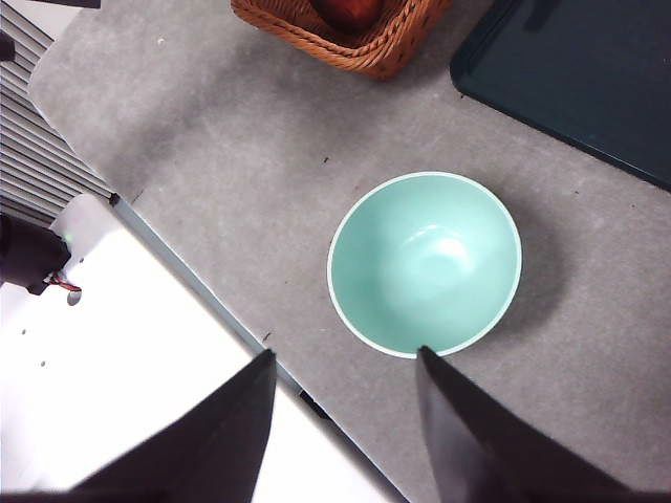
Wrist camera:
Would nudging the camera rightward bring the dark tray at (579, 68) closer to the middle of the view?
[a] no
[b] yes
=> b
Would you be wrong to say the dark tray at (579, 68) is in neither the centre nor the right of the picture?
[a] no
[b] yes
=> b
